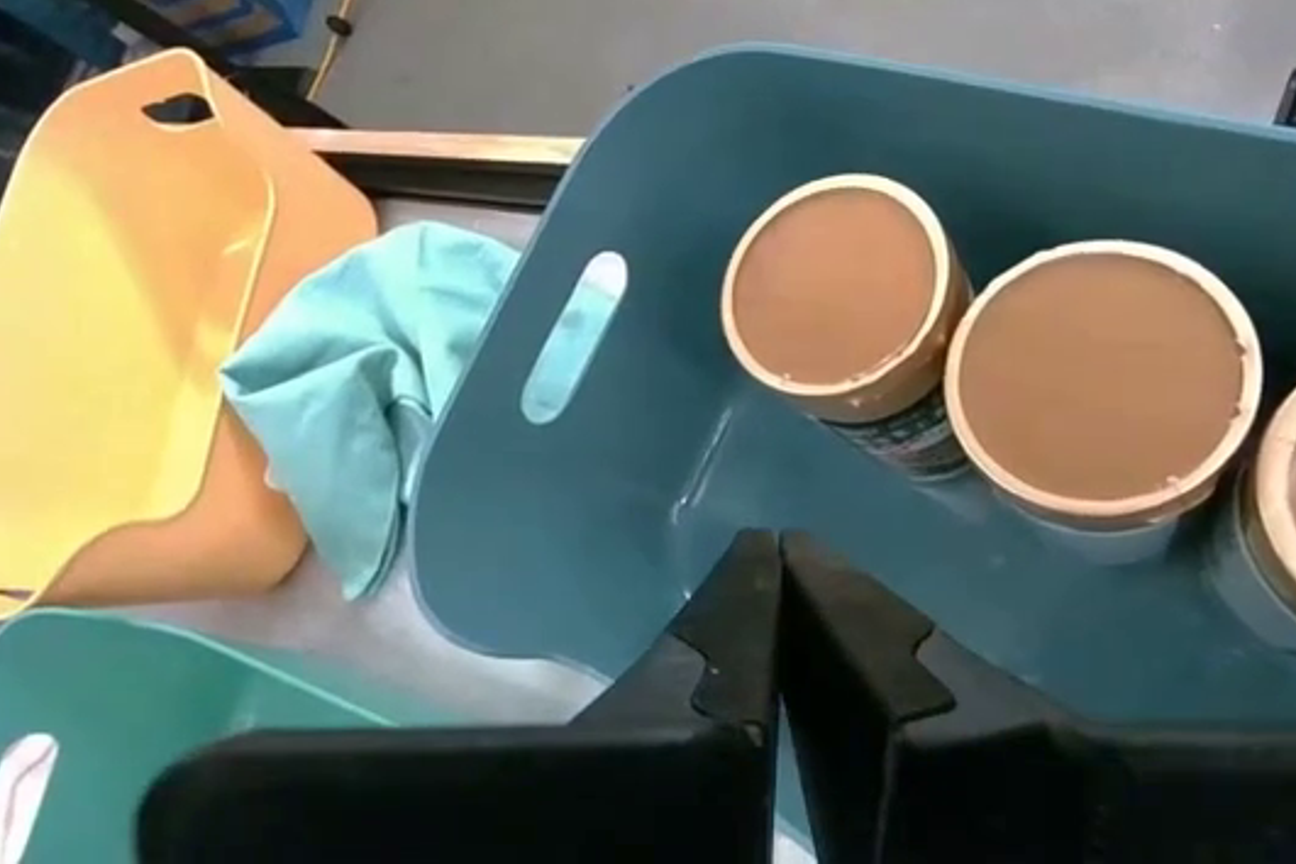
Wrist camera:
- For a grab at the centre of this view, which way should the robot correct to get the tan lid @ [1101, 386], right or left?
= right
- Should a rope on the tan lid be pulled leftwards to centre it in the frame?
= yes
